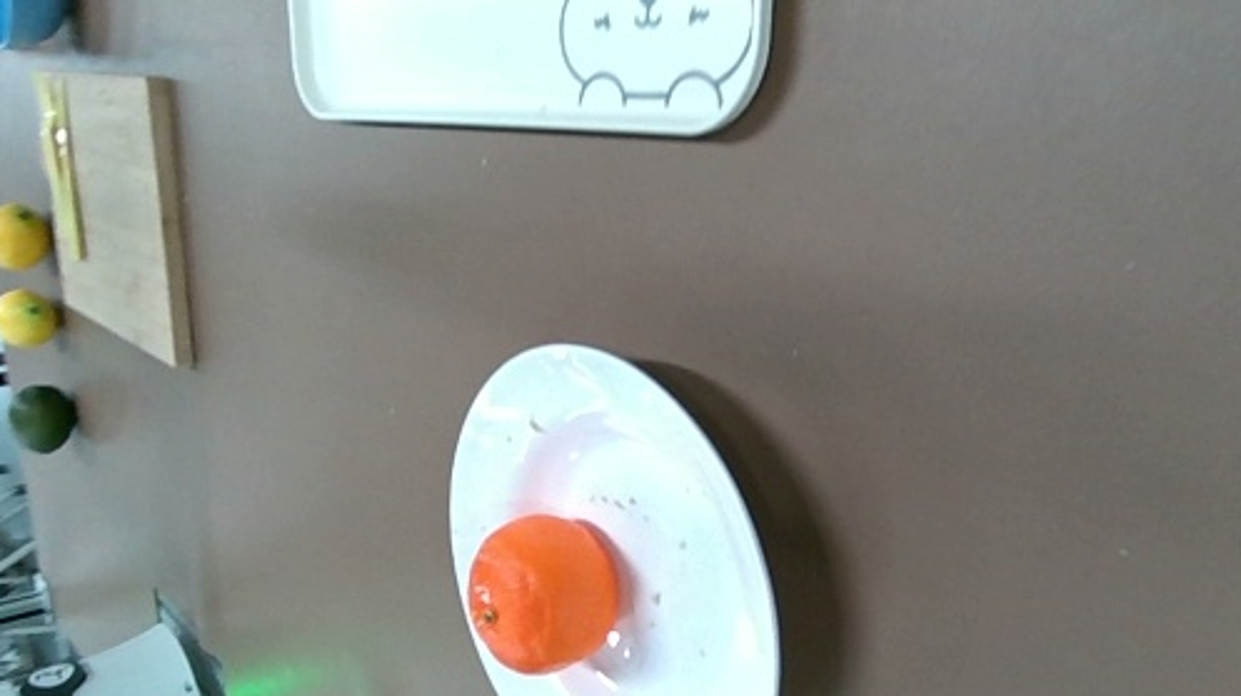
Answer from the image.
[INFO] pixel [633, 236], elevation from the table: 0 centimeters
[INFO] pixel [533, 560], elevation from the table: 5 centimeters
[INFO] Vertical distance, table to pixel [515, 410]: 3 centimeters
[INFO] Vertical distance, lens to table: 29 centimeters
